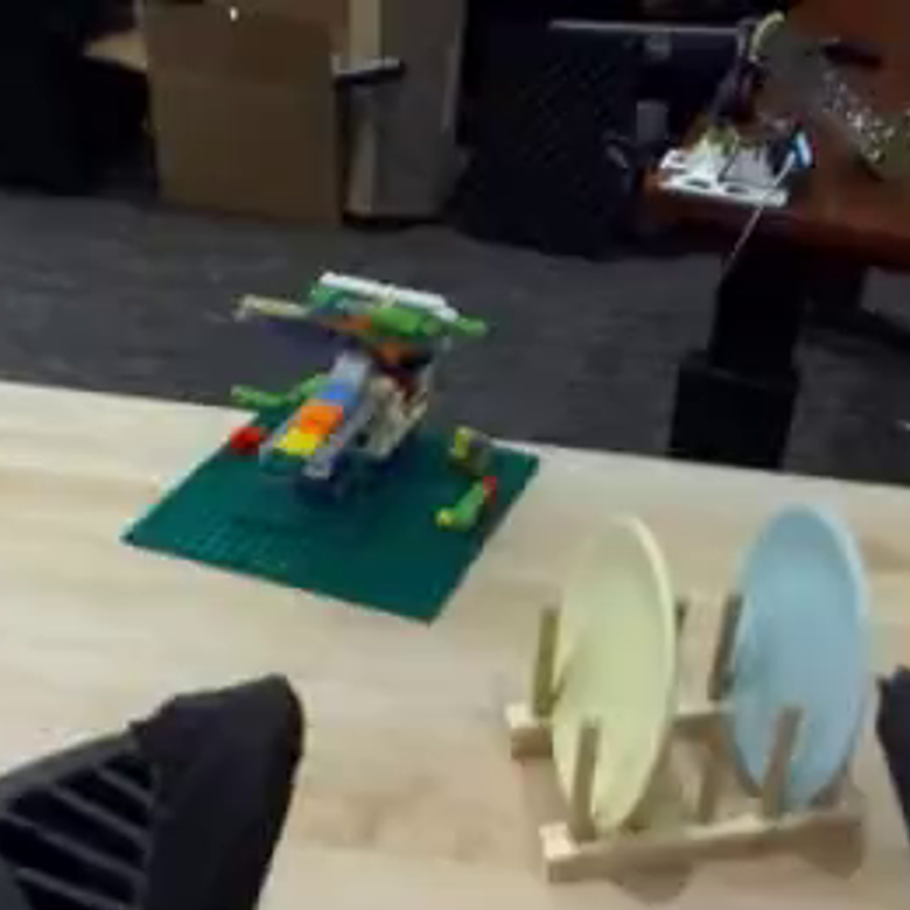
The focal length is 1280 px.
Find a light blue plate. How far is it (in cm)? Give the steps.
Pixel: (803, 589)
Edge pixels: (799, 509), (799, 806)
Apparent span = 806 - 509 = 297 px
Real span ≈ 11.1 cm
Distance from the camera = focal length · real span / apparent span = 1280 · 11.1 / 297 = 47.8 cm
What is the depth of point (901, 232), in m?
1.37
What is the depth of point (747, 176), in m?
1.42
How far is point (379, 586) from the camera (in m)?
0.61
